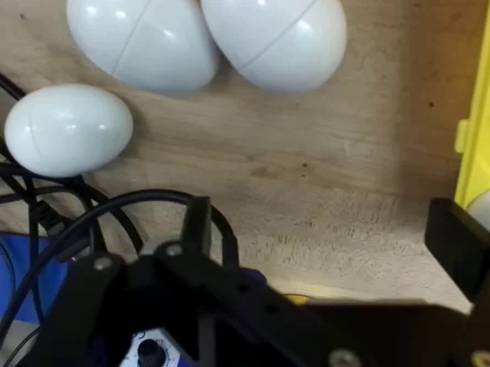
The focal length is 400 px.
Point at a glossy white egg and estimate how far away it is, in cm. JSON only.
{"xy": [140, 34], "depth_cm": 14.4}
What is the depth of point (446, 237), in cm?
14.6
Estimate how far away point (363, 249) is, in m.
0.26
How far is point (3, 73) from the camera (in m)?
0.21
